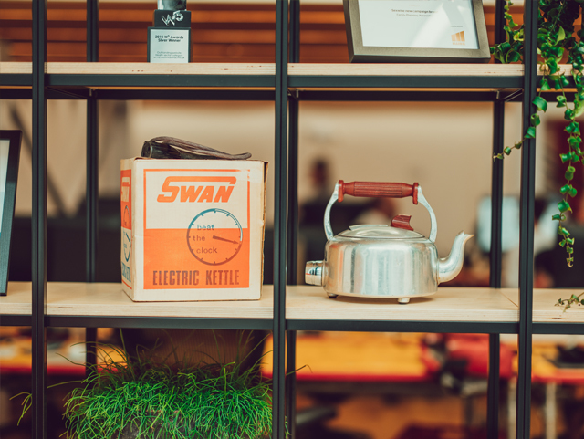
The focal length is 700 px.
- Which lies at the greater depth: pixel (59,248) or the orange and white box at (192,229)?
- It's pixel (59,248).
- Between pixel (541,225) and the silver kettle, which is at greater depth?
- Pixel (541,225) is the farther one.
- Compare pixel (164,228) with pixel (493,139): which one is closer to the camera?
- Pretty sure it's pixel (164,228).
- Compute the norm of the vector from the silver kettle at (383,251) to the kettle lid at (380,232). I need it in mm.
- It comes to 45 mm.
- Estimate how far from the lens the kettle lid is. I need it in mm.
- Somewhere near 1188 mm.
